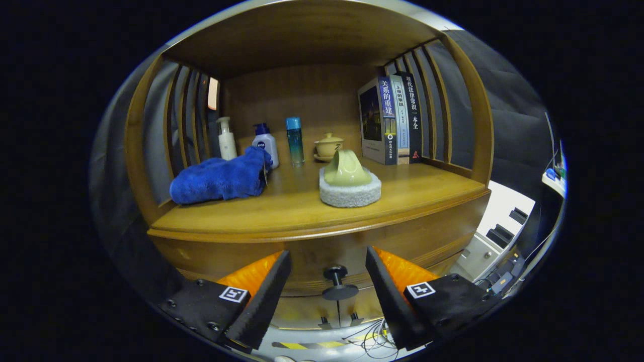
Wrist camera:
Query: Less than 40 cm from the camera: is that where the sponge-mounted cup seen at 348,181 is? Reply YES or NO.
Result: YES.
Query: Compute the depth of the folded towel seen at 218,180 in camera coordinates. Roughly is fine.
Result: 20 cm.
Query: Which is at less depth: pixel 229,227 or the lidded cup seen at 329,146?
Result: Pixel 229,227 is in front.
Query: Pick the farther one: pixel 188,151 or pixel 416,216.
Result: Probably pixel 188,151.
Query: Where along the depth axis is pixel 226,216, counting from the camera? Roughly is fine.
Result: Close to 18 cm.
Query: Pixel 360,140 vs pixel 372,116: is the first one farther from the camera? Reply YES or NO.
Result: YES.
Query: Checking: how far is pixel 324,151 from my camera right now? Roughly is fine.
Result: It's 42 cm away.
